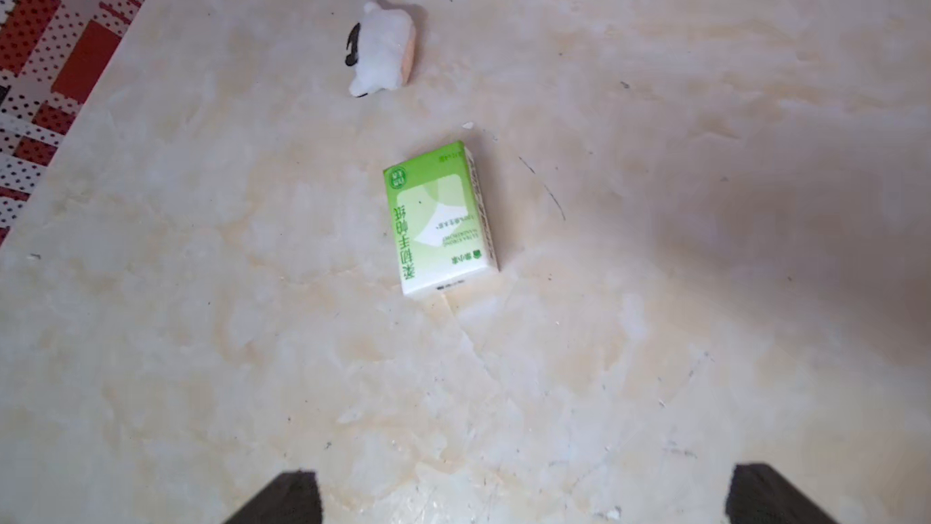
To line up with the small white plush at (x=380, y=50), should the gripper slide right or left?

Left

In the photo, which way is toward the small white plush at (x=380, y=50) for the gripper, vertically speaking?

Up

